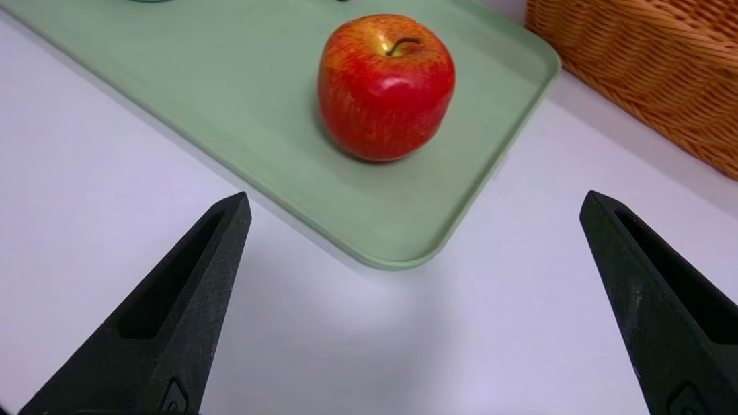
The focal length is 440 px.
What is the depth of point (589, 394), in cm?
22.7
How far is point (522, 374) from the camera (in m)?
0.226
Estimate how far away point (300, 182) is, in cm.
25.7
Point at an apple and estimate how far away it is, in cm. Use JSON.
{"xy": [386, 62], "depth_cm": 21.9}
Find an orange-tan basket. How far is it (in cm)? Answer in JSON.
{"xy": [685, 46], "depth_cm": 28.2}
